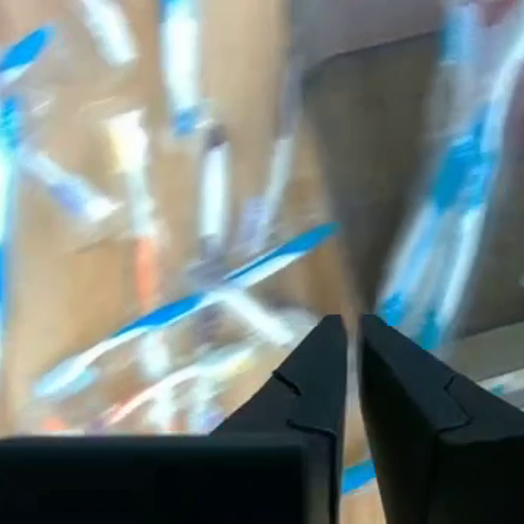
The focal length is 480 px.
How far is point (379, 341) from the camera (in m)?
0.09
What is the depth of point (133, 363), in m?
0.26
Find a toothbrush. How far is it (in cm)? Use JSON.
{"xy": [179, 28], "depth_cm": 25.4}
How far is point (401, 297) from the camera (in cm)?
24.2
